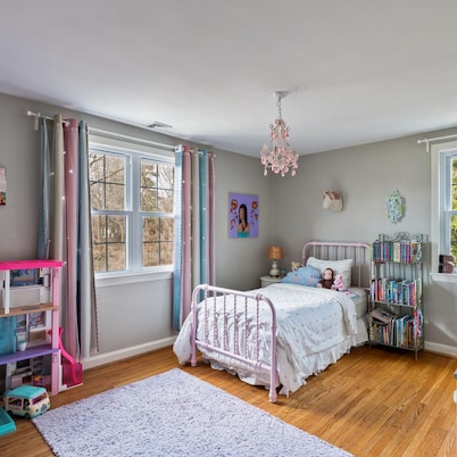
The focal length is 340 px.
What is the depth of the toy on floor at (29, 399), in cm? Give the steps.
Opposite edges: (3, 401), (50, 401)
True span ~ 33.5 cm
Apparent span = 50 - 3 = 47 px
Distance = focal length * true span / apparent span = 340 * 33.5 / 47 = 242.3 cm
